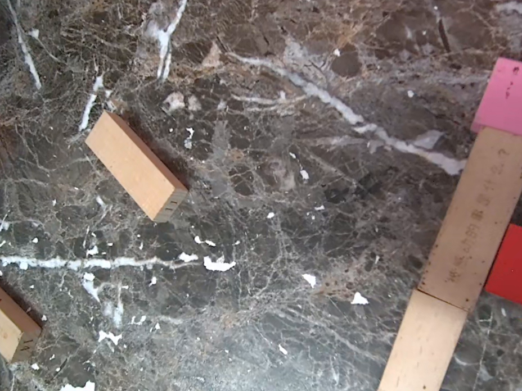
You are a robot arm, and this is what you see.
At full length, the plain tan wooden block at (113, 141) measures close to 7.7 cm.
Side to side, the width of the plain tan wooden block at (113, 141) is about 2.8 cm.
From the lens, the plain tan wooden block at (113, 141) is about 24.2 cm away.
